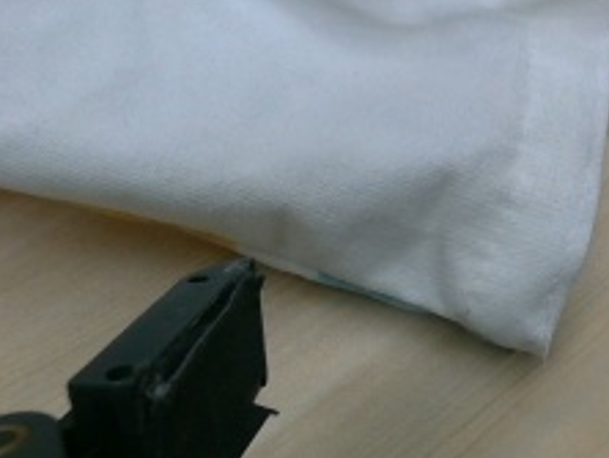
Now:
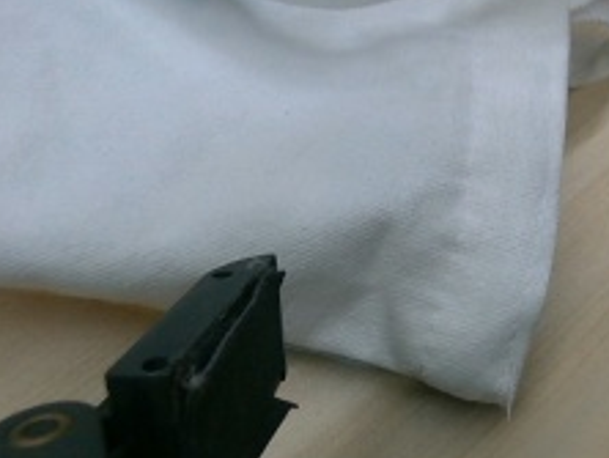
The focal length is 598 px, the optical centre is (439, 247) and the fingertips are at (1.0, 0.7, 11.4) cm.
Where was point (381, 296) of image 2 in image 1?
[436, 243]
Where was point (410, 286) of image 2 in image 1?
[464, 235]
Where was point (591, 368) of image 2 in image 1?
out of view
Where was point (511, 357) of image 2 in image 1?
[550, 308]
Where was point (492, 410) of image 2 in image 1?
[526, 358]
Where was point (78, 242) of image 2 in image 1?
[169, 166]
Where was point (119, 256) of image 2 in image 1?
[207, 181]
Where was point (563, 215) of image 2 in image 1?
[602, 188]
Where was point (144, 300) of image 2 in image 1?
[220, 228]
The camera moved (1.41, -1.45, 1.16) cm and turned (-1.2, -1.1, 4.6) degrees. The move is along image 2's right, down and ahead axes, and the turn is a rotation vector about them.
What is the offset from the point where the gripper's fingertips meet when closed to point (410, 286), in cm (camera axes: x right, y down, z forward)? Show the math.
In image 1: (464, 235)
Lens distortion: small
Corrected for the turn = (464, 235) rotated by (1.2, 1.1, -4.6) degrees = (474, 220)
Disparity in y = 220 − 286 = -66 px
Pixels from centre = 220 − 247 = -27 px
Depth = (focal length × move down − pixels from centre × move ahead) / disparity = (598 × (-1.45) − (-27) × 1.16) / (-66) = (-867.1 − (-31.32)) / (-66) = -835.78 / (-66) = 12.7 cm
Right of the camera = (x − centre x) × depth / focal length = (410 − 439) × 12.7 / 598 = -0.6 cm
Down from the camera = (y − centre y) × depth / focal length = (286 − 247) × 12.7 / 598 = 0.8 cm
Offset = (right, down, depth) − fingertips = (-0.6, 0.8, 12.7) − (1.0, 0.7, 11.4) = (-1.6, 0.1, 1.3) cm
If I closed now, would that point be between the fingertips? maybe
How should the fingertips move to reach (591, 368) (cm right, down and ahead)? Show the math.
In image 1: out of view, so can't triangulate
Depth ≈ 14.8 cm
Right of the camera = (x − centre x) × depth / focal length = (591 − 439) × 14.8 / 598 = 3.8 cm
Down from the camera = (y − centre y) × depth / focal length = (368 − 247) × 14.8 / 598 = 3.0 cm
Offset = (right, down, depth) − fingertips = (3.8, 3.0, 14.8) − (1.0, 0.7, 11.4) = (2.8, 2.3, 3.4) cm
If I closed now, would that point be between the fingertips? no
